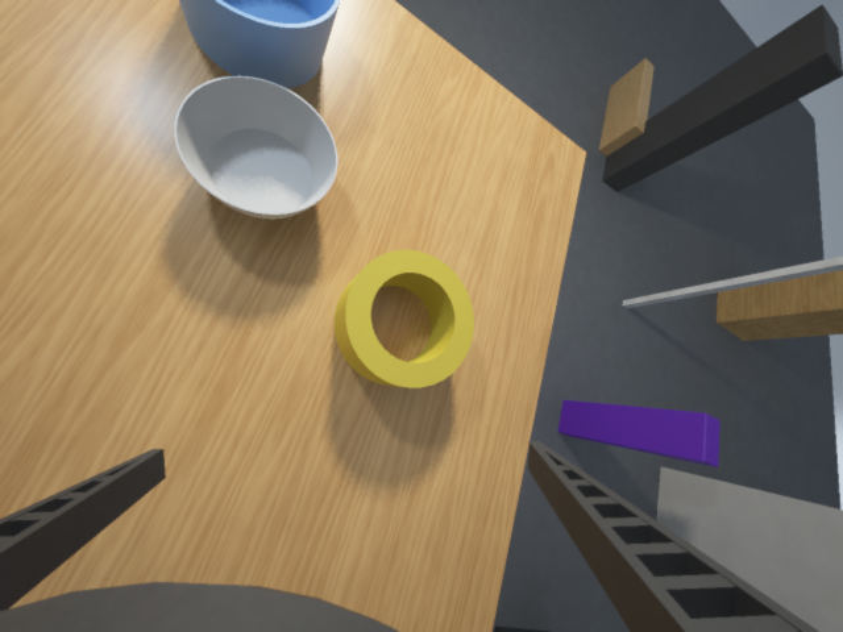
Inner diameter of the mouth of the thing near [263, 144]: 4.2 in
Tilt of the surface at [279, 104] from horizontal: 72 deg
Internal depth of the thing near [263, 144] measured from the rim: 1.5 in
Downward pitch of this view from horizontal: 64 deg
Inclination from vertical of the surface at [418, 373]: 90 deg
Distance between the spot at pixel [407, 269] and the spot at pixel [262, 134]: 6.8 in
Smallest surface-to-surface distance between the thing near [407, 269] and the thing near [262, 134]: 2.4 in
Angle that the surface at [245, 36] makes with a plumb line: 5 deg
